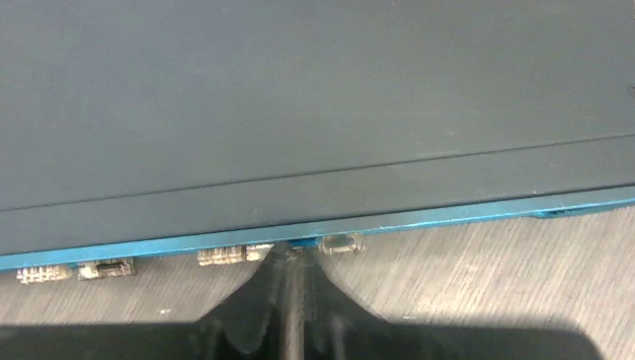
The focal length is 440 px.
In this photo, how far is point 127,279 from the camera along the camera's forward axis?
18.4 cm

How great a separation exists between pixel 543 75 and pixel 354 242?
0.277 feet

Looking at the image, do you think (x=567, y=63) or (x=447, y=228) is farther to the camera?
(x=447, y=228)

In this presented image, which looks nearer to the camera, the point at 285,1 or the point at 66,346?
the point at 66,346

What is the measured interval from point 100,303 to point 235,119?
104 mm

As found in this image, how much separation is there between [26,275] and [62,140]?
51mm

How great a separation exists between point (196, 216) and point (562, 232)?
143 millimetres

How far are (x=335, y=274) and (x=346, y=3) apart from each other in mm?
103

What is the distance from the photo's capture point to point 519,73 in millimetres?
148

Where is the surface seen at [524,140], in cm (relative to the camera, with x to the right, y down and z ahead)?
(6.6, -1.3, 14.3)

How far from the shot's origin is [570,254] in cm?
17.6

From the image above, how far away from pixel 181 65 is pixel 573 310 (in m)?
0.176

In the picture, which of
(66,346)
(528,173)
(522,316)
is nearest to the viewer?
(66,346)

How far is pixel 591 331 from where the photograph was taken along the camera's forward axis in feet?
0.557

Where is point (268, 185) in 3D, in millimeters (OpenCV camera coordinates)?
(-16, 2, 145)

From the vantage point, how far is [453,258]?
0.585 ft

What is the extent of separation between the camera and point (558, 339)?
33 millimetres

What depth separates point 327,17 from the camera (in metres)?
0.157

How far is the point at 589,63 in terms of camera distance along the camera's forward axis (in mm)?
147

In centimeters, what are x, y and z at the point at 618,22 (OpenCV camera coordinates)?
(9.9, -5.2, 14.9)

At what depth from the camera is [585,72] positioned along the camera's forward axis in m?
0.146

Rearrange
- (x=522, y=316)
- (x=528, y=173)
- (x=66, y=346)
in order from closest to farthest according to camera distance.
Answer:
(x=66, y=346), (x=528, y=173), (x=522, y=316)

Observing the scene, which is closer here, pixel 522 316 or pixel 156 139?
pixel 156 139
